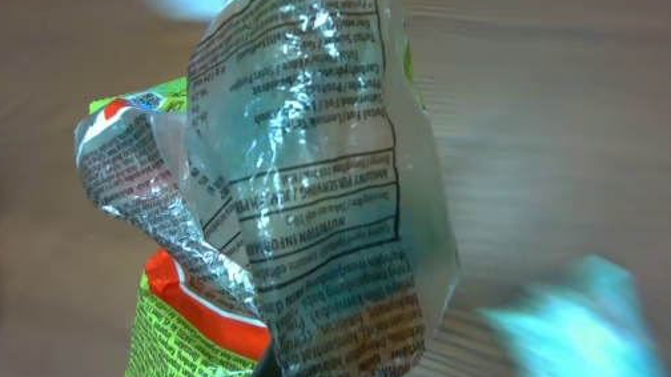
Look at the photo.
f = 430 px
Prompt: Checking: how far is the spot at pixel (83, 279) from my camera right now?
Response: 388 mm.

Prompt: Checking: how far is the spot at pixel (471, 221) from my camera right now?
Response: 312 mm.

Prompt: Checking: how far is the spot at pixel (475, 303) from my camera right now?
Response: 303 mm.

Prompt: Checking: how far is the spot at pixel (350, 331) from my camera right now?
Response: 70 mm.

Prompt: Checking: how far is the spot at pixel (382, 5) from my camera right now?
Response: 76 mm.

Prompt: Checking: how far is the spot at pixel (265, 71) from my camera right now?
Response: 71 mm.

Prompt: I want to know how far the spot at pixel (393, 179) is from the camera.
Response: 74 mm.

